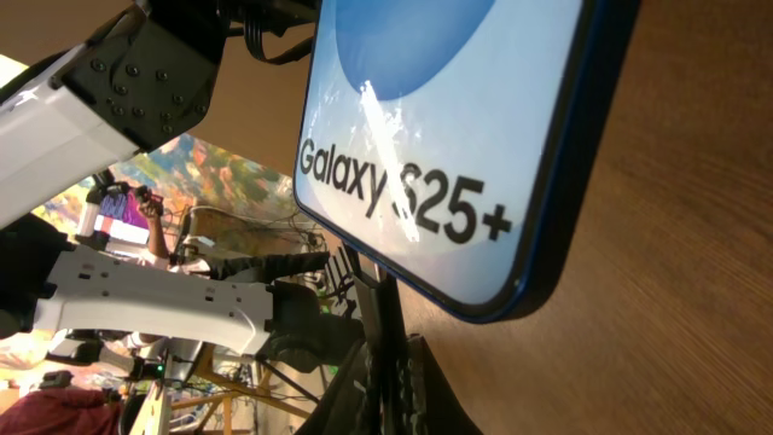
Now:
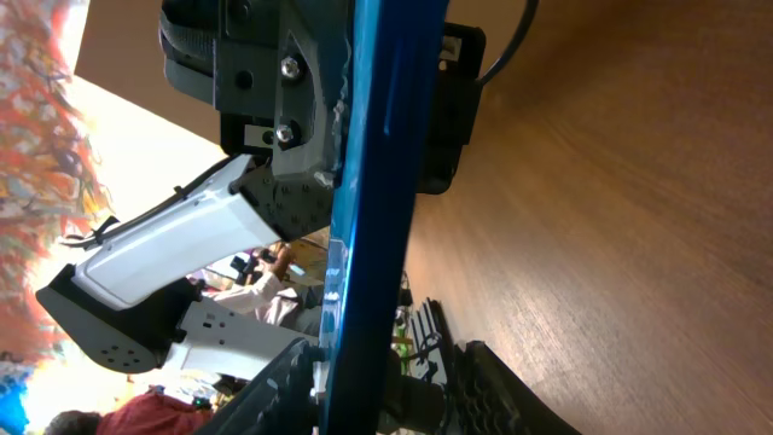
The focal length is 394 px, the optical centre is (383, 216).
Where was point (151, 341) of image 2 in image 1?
[7, 298]
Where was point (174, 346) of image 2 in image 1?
[41, 302]
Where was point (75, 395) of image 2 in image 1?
out of view
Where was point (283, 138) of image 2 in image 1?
moved
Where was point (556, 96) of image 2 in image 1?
hidden
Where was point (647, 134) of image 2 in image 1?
hidden
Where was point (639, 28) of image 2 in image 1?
out of view
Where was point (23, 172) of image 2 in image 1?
out of view
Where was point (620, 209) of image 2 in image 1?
hidden
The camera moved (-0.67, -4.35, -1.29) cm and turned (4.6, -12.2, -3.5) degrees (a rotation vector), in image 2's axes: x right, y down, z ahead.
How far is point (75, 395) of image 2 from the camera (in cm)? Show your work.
Match in image 1: out of view, so can't triangulate
Depth ≈ 336.1 cm
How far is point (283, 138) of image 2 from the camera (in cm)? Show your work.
Match in image 1: it moved, so can't triangulate
Depth ≈ 13.4 cm
